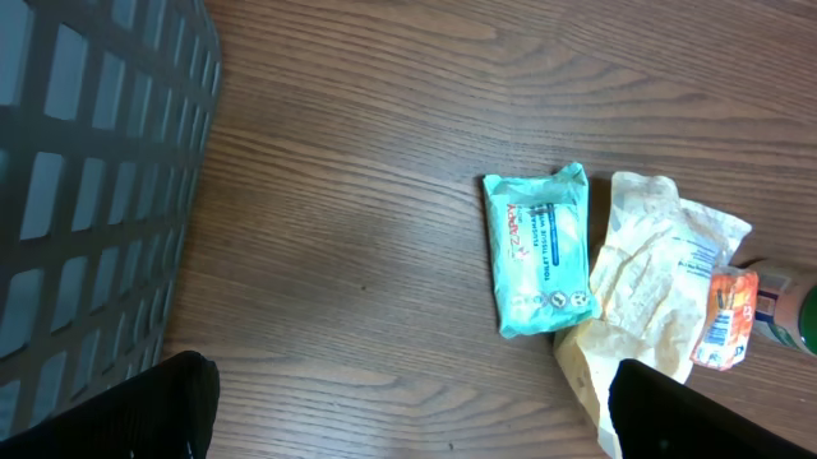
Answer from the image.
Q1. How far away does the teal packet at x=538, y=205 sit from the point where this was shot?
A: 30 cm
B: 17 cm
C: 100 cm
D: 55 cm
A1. A: 30 cm

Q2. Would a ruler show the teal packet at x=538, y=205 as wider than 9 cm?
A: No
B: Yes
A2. A: No

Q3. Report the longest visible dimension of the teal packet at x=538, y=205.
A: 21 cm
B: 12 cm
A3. B: 12 cm

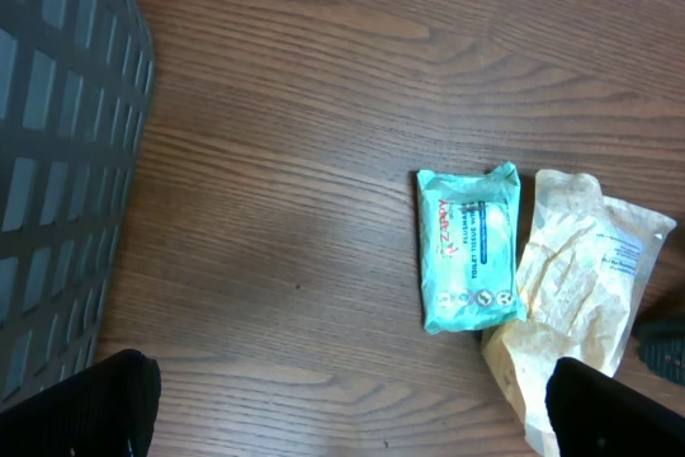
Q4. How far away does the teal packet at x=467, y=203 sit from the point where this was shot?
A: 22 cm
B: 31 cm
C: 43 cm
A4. B: 31 cm

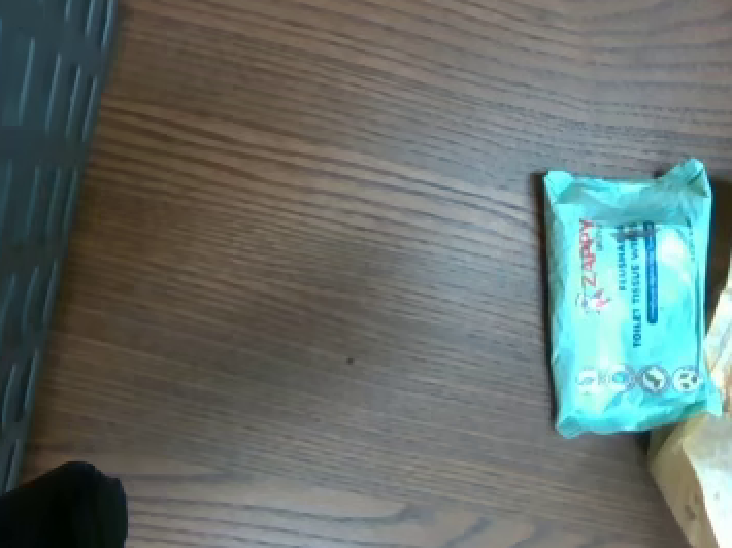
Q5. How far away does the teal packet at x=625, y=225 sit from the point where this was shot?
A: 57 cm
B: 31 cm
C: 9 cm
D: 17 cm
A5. B: 31 cm

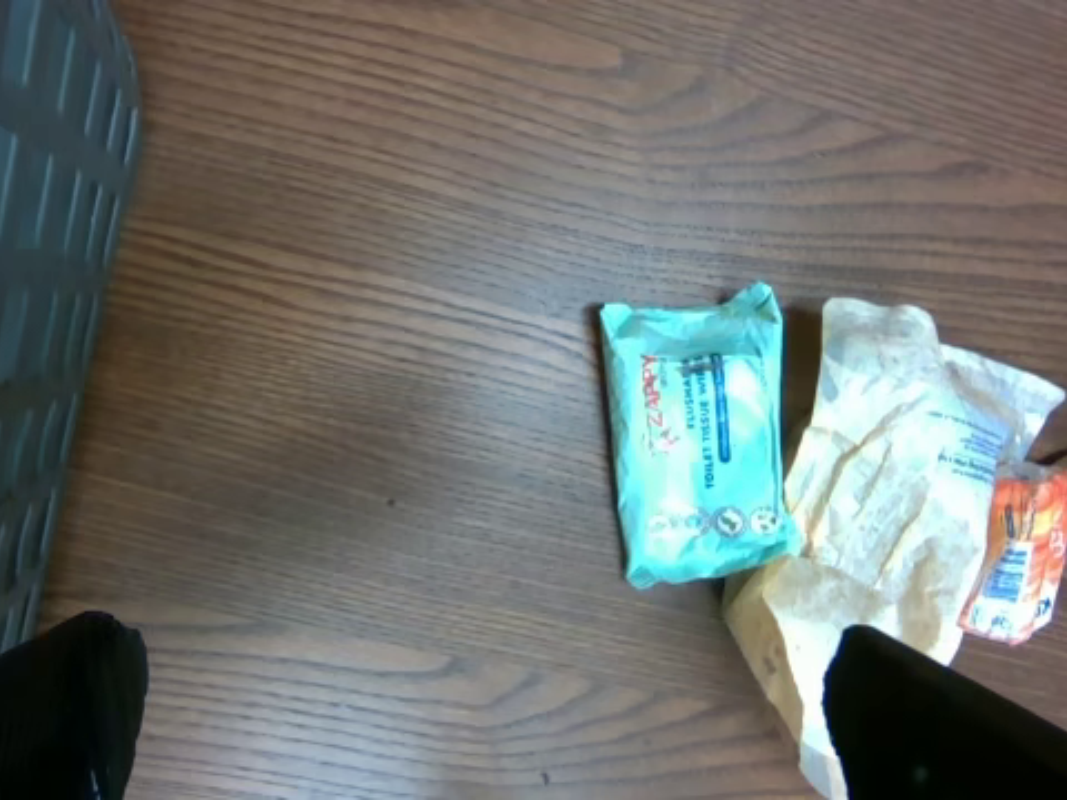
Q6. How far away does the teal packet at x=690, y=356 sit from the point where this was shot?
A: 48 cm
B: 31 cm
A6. B: 31 cm

